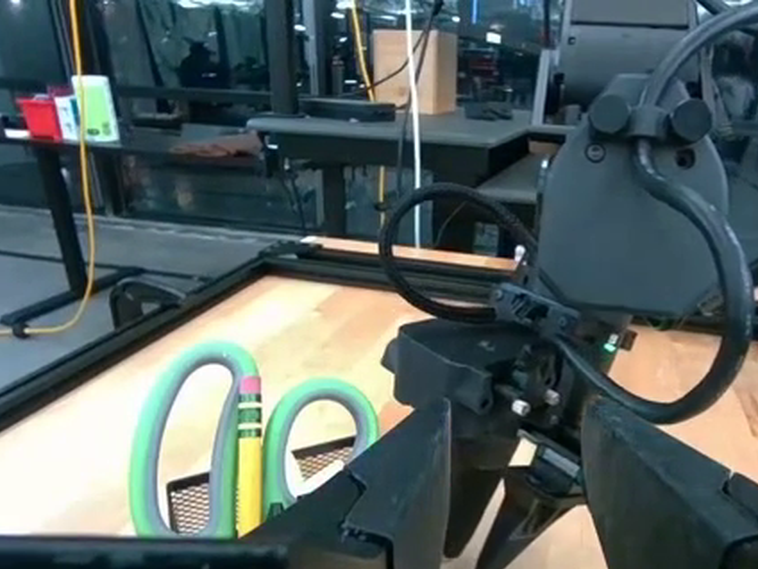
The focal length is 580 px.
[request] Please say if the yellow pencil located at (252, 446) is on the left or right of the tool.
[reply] Left.
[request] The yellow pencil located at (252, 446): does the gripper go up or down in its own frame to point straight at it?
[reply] Down.
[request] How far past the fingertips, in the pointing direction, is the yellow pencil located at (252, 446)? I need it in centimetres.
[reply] 6.3 centimetres.
